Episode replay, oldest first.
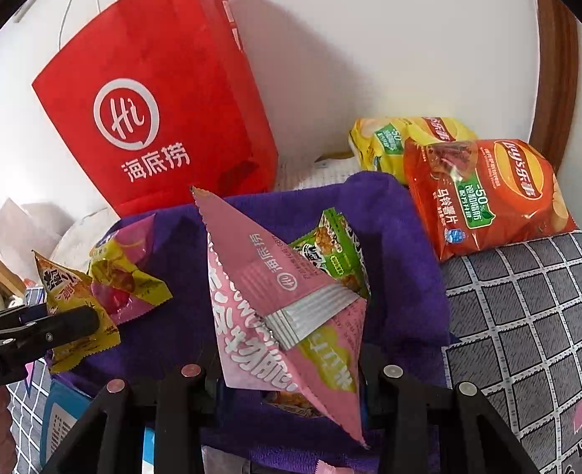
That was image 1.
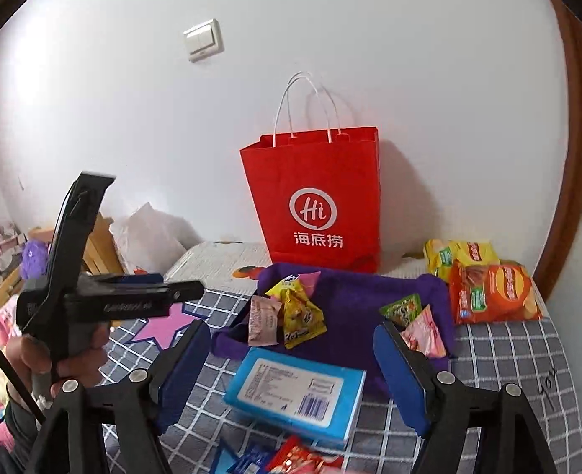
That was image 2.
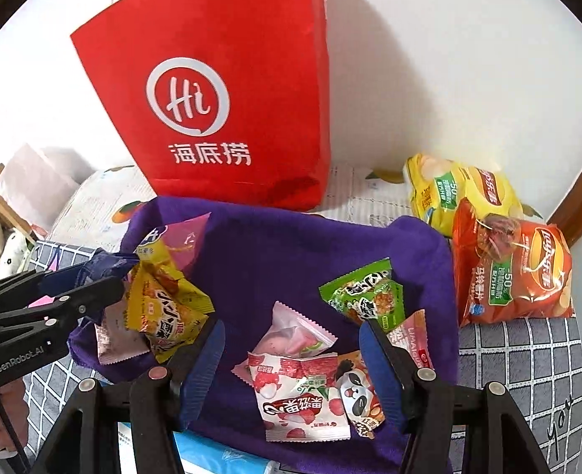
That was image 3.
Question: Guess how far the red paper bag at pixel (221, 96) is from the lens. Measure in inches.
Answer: I'd say 7.1 inches.

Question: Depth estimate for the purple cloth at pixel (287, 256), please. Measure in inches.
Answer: 9.9 inches or so.

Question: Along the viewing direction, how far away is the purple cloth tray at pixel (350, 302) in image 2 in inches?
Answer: 17.2 inches, roughly.

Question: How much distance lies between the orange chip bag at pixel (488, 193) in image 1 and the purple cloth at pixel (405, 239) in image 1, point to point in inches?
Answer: About 3.7 inches.

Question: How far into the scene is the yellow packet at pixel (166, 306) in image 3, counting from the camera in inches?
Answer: Roughly 6.8 inches from the viewpoint.

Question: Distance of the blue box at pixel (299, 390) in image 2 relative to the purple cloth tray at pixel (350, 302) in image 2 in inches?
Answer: It's about 8.4 inches.

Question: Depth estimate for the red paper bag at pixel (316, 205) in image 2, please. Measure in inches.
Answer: The red paper bag at pixel (316, 205) in image 2 sits about 17.2 inches away.

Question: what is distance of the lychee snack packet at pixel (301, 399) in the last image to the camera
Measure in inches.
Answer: About 5.8 inches from the camera.

